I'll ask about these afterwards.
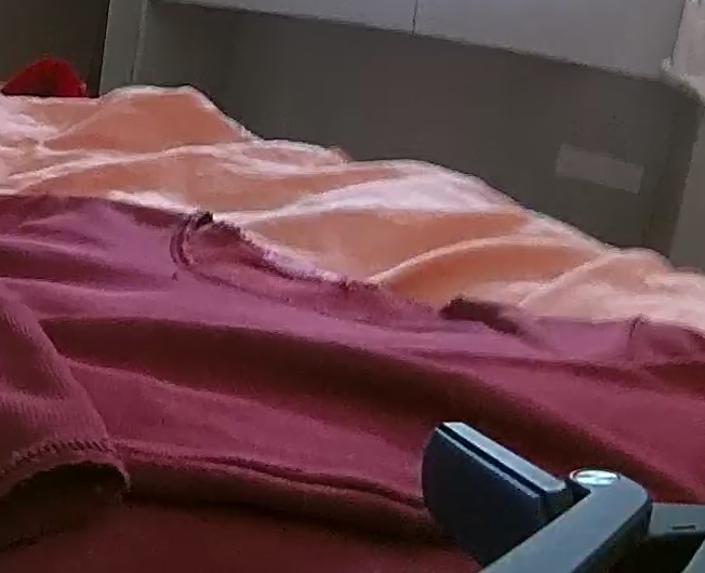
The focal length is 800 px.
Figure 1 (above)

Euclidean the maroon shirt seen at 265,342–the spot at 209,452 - 2.5 inches
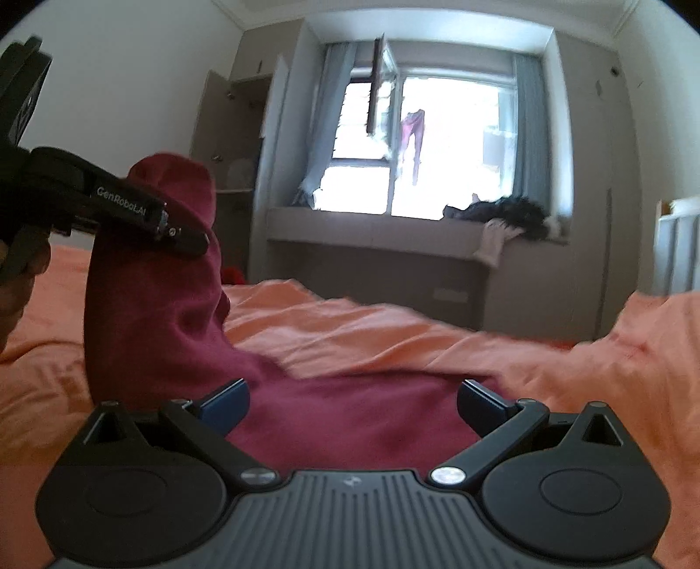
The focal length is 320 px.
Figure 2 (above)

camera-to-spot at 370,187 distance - 97.6 inches
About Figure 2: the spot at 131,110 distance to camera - 49.1 inches
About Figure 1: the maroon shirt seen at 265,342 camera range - 9.1 inches
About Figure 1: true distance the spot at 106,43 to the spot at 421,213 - 56.5 inches
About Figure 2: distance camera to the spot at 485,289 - 67.7 inches
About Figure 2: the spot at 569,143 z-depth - 58.1 inches
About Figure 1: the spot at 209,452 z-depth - 6.8 inches
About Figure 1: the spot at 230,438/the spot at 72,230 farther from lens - the spot at 72,230
